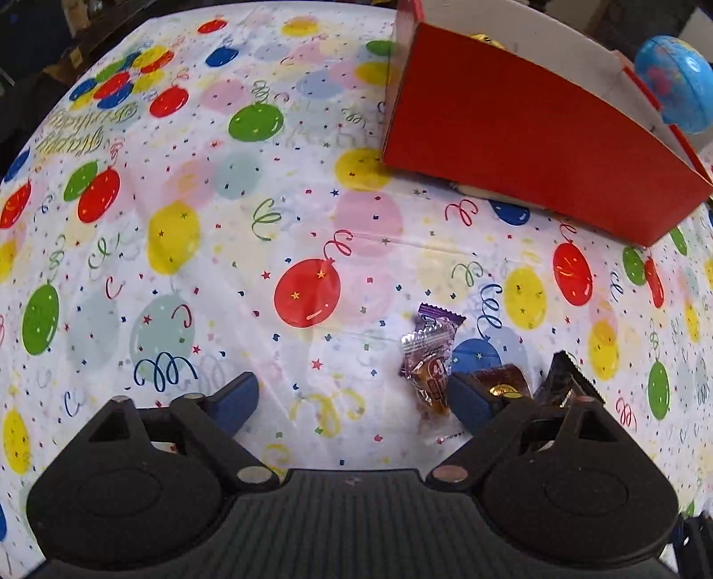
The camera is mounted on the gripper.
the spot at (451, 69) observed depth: 5.3 in.
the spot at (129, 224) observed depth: 7.5 in.
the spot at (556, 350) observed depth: 7.6 in.
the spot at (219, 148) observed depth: 8.6 in.
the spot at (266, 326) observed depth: 7.0 in.
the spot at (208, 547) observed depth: 1.5 in.
